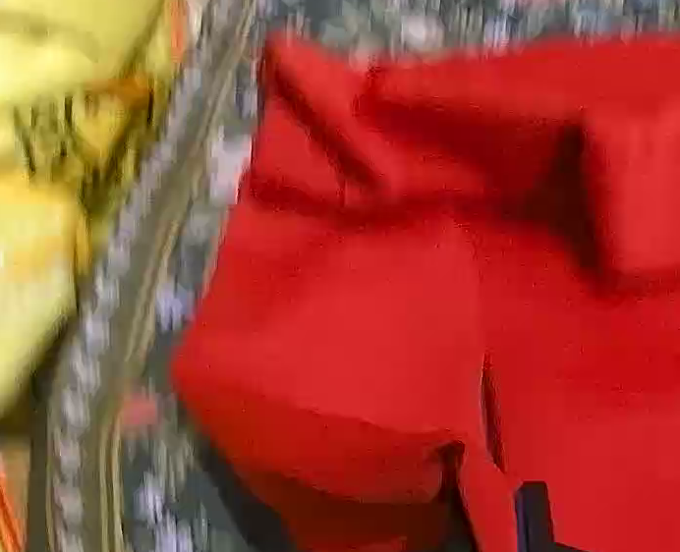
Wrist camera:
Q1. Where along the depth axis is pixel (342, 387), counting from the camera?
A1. 8.2 inches

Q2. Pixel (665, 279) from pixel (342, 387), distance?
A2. 5.8 inches

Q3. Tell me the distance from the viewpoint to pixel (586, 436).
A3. 7.0 inches

